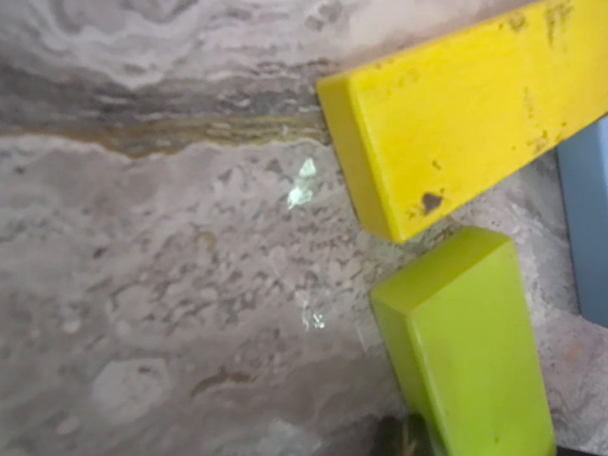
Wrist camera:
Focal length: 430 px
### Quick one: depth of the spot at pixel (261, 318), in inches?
Somewhere near 3.3 inches.

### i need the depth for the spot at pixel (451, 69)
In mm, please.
The spot at pixel (451, 69) sits about 71 millimeters away.

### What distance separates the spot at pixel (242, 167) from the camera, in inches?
The depth is 3.0 inches.

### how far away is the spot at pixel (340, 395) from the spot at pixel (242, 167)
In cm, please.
My estimate is 4.9 centimeters.

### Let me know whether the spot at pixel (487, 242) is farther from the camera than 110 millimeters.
no

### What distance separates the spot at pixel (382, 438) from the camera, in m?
The depth is 0.088 meters.

